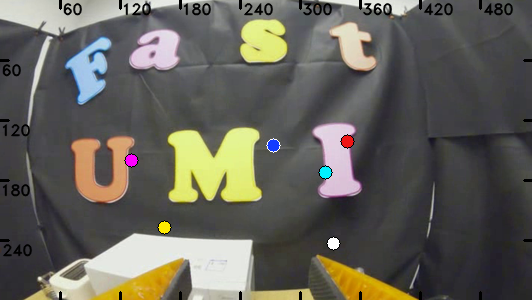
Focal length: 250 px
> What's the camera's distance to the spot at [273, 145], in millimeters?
approximately 900 mm
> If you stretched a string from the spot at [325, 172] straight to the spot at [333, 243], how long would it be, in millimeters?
approximately 321 mm
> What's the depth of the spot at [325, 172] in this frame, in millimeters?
approximately 877 mm
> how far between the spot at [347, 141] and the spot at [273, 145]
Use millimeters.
approximately 285 mm
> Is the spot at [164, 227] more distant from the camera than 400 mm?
yes
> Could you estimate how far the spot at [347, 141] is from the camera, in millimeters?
approximately 887 mm
